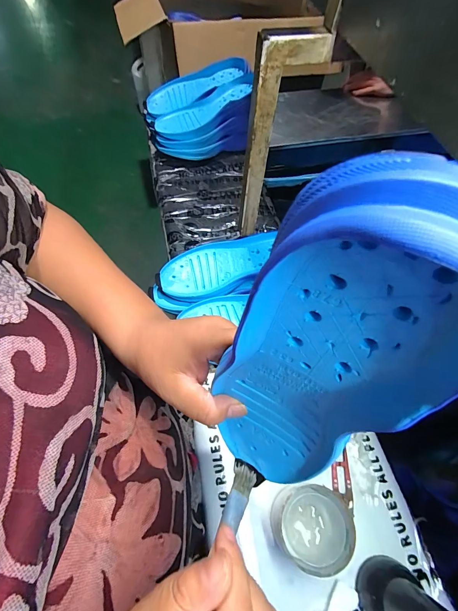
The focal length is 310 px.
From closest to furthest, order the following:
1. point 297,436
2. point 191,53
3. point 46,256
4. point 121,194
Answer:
point 297,436 → point 46,256 → point 191,53 → point 121,194

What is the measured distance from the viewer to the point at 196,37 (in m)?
1.039

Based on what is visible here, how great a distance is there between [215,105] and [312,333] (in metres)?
0.719

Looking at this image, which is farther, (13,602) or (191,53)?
(191,53)

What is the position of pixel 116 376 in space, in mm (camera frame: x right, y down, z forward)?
(-112, 71, 303)

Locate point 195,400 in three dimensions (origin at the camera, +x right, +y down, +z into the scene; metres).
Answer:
(-0.024, 0.068, 0.218)

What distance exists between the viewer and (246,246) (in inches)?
20.31

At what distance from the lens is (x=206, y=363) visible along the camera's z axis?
0.221 m

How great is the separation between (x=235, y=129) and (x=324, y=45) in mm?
400

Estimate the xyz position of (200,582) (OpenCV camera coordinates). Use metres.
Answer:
(-0.014, 0.135, 0.149)

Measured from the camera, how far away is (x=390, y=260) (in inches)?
3.73

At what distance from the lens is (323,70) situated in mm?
346

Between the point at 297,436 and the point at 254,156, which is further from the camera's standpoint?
the point at 254,156

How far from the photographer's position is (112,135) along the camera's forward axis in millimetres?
1940

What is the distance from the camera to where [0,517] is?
14.4cm

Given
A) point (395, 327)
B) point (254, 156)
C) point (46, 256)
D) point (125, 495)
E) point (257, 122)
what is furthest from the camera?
point (254, 156)

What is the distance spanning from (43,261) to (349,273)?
0.948 ft

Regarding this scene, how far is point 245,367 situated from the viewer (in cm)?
18.3

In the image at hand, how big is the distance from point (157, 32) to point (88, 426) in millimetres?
1414

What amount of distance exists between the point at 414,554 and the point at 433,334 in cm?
41.9

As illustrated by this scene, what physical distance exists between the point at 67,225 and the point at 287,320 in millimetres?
299

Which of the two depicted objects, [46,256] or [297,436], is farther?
[46,256]

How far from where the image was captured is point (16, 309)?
0.184 m
